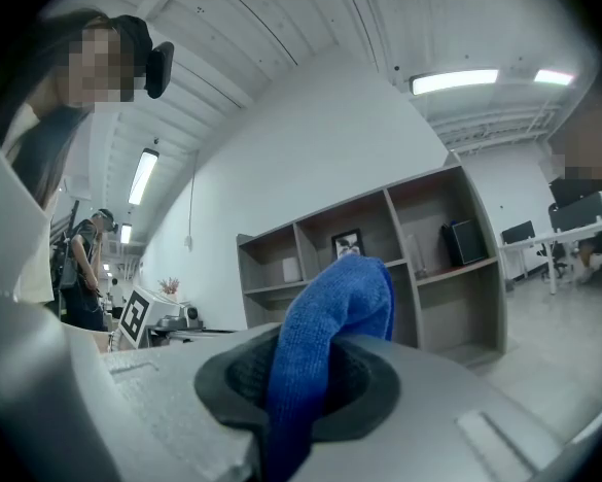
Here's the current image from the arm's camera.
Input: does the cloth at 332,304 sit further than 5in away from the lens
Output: no
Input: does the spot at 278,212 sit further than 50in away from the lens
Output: no
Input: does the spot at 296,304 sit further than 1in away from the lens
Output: yes
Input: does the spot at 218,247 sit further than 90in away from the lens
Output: no
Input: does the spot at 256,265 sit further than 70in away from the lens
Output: no
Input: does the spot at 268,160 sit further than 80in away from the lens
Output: no
